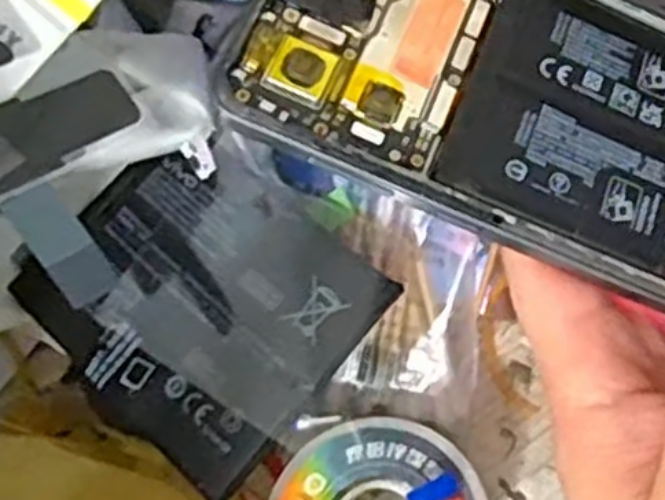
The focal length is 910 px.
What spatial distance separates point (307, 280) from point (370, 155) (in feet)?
0.14

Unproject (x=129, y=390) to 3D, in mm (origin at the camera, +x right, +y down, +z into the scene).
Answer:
(-48, 34, 234)

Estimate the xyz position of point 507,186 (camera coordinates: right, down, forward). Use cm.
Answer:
(3.9, -1.4, 19.9)

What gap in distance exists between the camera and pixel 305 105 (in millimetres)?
201

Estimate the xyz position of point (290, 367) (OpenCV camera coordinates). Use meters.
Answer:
(-0.009, 0.027, 0.222)

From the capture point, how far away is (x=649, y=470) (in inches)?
7.28

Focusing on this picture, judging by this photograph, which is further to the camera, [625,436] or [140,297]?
[140,297]

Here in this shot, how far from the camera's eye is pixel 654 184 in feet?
0.67

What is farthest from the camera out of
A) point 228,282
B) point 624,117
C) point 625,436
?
point 228,282

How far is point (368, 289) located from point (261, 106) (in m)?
0.05

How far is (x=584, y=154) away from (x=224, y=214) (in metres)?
0.10

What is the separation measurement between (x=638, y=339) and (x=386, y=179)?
0.224 ft

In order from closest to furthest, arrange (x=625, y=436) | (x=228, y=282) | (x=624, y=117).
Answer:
(x=625, y=436)
(x=624, y=117)
(x=228, y=282)

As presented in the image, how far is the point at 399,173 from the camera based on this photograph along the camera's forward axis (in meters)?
0.20

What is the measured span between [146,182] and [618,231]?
127 millimetres

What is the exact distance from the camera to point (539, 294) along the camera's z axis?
204 mm

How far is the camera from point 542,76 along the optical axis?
20.9 cm

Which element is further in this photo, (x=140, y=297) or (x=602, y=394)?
(x=140, y=297)

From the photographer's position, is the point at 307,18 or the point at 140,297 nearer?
the point at 307,18

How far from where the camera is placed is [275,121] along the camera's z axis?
198mm

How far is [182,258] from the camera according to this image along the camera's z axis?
244 mm

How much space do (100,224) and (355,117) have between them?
88 millimetres

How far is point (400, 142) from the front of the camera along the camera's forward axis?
0.663ft
